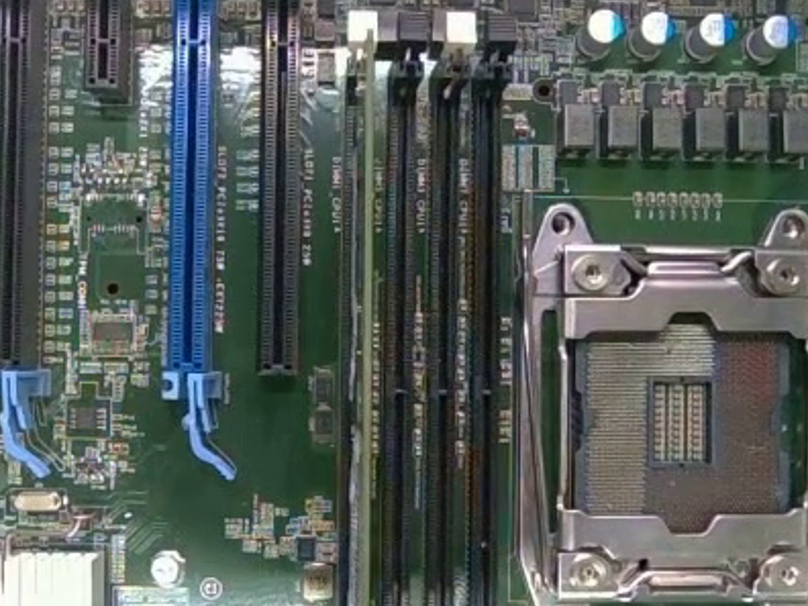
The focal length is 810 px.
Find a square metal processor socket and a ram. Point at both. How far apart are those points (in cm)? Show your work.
Square metal processor socket: at (690, 398), depth ~ 19.0 cm
Ram: at (354, 351), depth ~ 19.1 cm
Offset in the image plane ~ 8.1 cm
Depth offset = 19.1 - 19.0 = 0.1 cm
Straight-line distance = sqrt(offset in the image plane**2 + depth offset**2) = sqrt(8.1**2 + 0.1**2) = 8.1 cm
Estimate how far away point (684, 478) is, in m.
0.189
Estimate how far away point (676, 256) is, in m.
0.189
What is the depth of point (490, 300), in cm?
19.0
